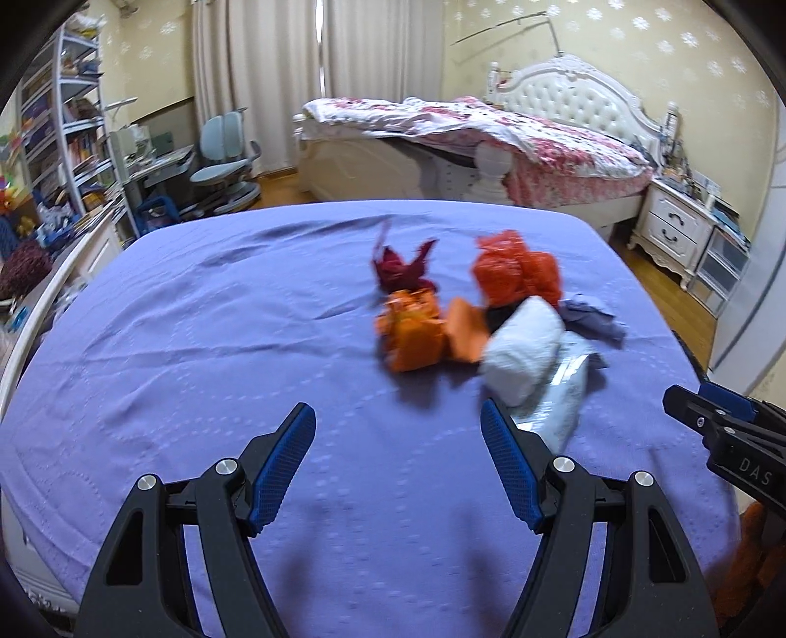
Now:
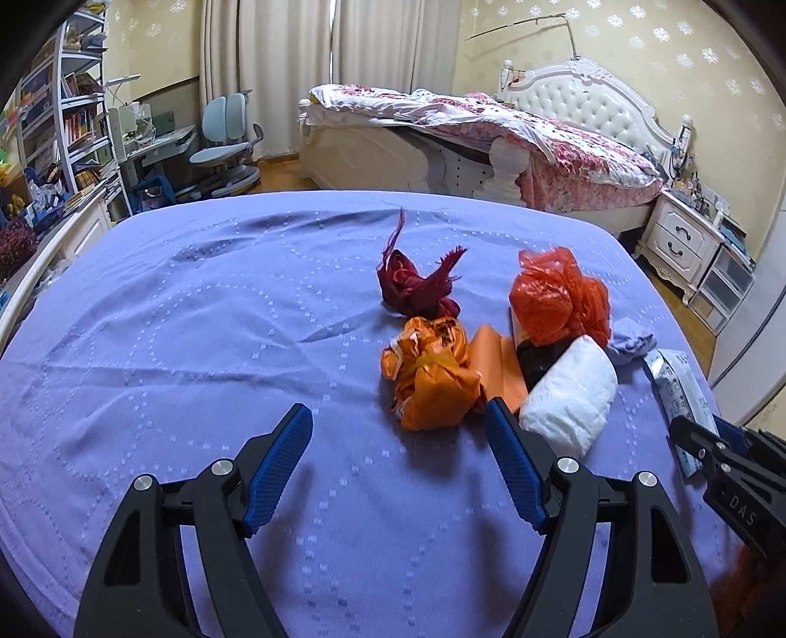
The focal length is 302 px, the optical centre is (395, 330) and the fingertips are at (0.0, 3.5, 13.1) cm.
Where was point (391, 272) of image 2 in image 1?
[382, 263]
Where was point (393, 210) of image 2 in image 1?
[385, 215]
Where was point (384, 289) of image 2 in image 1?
[379, 277]
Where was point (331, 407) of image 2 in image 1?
[339, 362]
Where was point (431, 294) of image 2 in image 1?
[412, 277]
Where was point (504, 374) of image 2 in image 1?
[472, 331]
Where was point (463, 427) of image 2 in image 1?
[441, 371]
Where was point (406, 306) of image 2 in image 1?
[395, 287]
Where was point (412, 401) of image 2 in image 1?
[399, 350]
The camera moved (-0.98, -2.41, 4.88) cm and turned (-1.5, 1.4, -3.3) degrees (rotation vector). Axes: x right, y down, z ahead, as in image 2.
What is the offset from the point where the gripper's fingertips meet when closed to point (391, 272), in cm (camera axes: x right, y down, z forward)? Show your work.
Match in image 1: (382, 263)
Lens distortion: small
Corrected for the turn = (382, 263) rotated by (1.5, -1.4, 3.3) degrees = (379, 254)
Parallax in y = 254 - 272 = -18 px
Pixels from centre = 254 - 330 = -76 px
Depth = (focal length · move down - pixels from centre · move ahead) / parallax = (302 · (-2.41) - (-76) · 4.88) / (-18) = (-727.82 - (-370.88)) / (-18) = -356.94 / (-18) = 19.8 cm
Right of the camera = (x - centre x) · depth / focal length = (391 - 395) · 19.8 / 302 = -0.3 cm
Down from the camera = (y - centre y) · depth / focal length = (272 - 330) · 19.8 / 302 = -3.8 cm
Offset = (right, down, depth) - fingertips = (-0.3, -3.8, 19.8) - (0.0, 3.5, 13.1) = (-0.3, -7.3, 6.7) cm
Would closing now pinch that exact spot? no
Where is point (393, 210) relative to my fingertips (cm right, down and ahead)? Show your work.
Match in image 1: (385, 215)
Lens distortion: small
Corrected for the turn = (385, 215) rotated by (1.5, -1.4, 3.3) degrees = (384, 205)
Parallax in x = 384 - 393 = -9 px, too small to triangulate
Depth by eye ≈ 27.8 cm
Right of the camera ≈ -0.1 cm
Down from the camera ≈ -11.7 cm
Offset = (right, down, depth) - fingertips = (-0.1, -11.7, 27.8) - (0.0, 3.5, 13.1) = (-0.1, -15.2, 14.7) cm
Would closing now pinch that exact spot? no
